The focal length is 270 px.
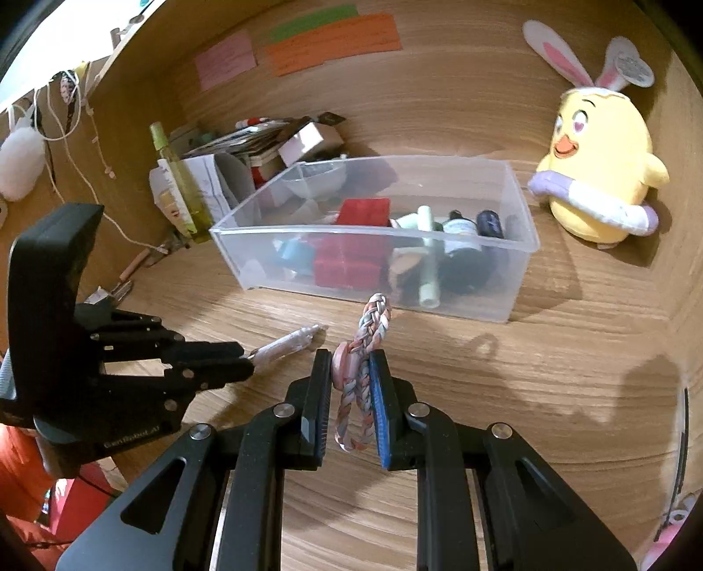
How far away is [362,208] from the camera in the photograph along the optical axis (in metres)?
0.28

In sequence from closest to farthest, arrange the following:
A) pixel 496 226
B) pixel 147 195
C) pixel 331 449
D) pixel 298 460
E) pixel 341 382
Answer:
pixel 298 460 → pixel 341 382 → pixel 331 449 → pixel 496 226 → pixel 147 195

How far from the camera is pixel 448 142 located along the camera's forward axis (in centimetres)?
32.6

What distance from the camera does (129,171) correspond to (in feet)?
1.17

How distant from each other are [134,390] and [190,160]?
0.35m

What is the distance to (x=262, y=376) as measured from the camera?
192mm

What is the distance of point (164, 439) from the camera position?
0.513 ft

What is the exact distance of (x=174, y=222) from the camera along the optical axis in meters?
0.40

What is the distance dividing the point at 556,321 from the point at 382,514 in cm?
18.3

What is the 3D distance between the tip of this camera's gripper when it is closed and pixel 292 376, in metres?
0.07

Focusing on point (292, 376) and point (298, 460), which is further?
point (292, 376)

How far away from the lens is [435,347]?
18.0cm

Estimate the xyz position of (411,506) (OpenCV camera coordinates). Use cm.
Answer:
(3.4, 11.4, 10.7)

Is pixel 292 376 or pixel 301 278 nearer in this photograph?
pixel 292 376

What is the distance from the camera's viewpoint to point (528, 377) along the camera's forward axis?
143mm

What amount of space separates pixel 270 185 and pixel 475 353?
10.39 inches

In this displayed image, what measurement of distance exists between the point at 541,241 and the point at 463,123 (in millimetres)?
195

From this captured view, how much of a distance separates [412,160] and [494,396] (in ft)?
0.79

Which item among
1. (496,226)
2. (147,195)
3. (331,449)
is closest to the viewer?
(331,449)

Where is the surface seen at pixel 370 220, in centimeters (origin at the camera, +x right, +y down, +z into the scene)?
(2.4, -7.1, 26.5)

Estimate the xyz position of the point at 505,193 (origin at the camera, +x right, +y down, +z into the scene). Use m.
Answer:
(0.163, -0.102, 0.232)

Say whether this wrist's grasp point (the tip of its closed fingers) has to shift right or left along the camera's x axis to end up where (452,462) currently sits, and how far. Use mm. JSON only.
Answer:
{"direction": "right", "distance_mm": 26}

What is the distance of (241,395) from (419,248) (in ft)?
0.53

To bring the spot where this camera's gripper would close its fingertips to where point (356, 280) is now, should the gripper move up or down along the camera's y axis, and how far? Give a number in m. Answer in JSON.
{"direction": "up", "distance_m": 0.045}

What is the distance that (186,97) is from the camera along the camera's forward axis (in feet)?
1.29

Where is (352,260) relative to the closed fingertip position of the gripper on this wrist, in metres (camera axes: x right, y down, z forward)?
(0.003, -0.058, 0.062)

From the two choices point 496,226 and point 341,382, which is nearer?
point 341,382
